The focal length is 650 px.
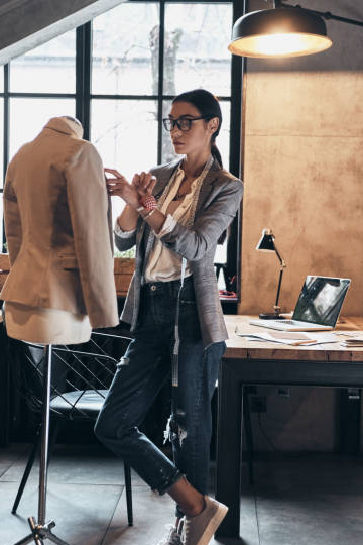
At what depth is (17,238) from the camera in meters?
2.24

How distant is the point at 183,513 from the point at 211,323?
763 mm

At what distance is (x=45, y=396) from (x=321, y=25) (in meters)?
1.96

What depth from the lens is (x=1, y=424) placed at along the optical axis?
3857 mm

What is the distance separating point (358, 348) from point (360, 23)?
6.33ft

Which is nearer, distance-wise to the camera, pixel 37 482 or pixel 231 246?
pixel 37 482

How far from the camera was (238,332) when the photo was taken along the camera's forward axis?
3109 millimetres

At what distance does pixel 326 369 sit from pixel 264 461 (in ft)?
4.05

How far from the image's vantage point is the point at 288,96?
3.83 meters

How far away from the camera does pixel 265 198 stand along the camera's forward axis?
3842 millimetres

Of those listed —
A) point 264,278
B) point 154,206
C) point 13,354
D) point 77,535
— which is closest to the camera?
point 154,206

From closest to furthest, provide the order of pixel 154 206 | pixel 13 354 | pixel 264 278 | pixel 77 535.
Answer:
pixel 154 206, pixel 77 535, pixel 13 354, pixel 264 278

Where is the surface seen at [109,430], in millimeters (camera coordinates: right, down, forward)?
(-263, 576, 2386)

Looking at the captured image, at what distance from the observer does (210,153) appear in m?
2.54

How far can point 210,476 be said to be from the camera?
139 inches

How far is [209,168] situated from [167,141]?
168cm

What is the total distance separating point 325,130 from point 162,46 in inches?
44.5

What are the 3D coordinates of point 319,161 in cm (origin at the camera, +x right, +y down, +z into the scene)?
(80, -64, 382)

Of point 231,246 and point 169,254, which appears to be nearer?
point 169,254

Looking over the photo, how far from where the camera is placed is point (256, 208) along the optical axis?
3.85 m

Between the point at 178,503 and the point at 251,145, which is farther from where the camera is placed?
the point at 251,145

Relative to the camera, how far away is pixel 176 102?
7.96 feet

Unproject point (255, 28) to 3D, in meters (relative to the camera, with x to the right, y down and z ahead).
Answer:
(0.32, -1.06, 2.85)
